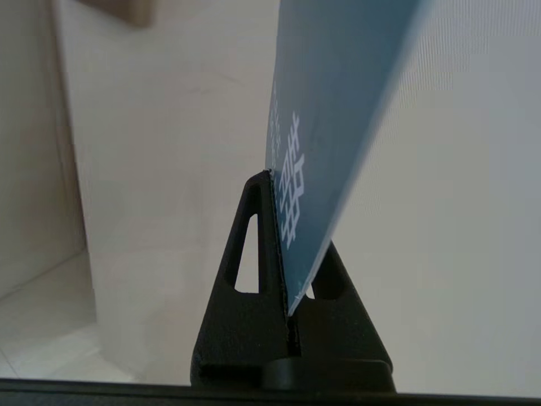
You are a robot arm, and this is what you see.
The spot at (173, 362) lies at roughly 0.652 m from the camera.
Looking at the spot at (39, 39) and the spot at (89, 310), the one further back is the spot at (89, 310).
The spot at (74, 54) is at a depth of 0.346 m.
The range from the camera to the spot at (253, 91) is 0.269 m.
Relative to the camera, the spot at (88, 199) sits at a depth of 0.473 m.
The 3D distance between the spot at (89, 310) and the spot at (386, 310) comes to 0.859 m.
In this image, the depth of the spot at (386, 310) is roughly 0.328 m.
